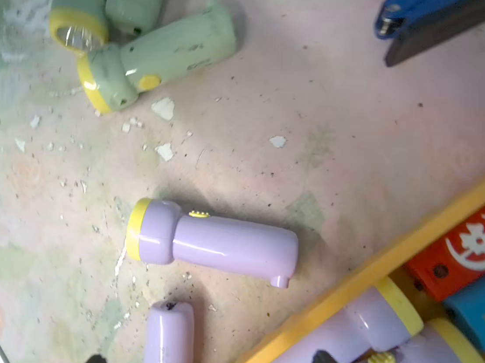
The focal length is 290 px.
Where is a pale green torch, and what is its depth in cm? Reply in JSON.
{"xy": [119, 72], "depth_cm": 22.2}
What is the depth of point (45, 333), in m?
0.266
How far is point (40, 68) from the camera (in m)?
0.279
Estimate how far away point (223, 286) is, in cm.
24.3
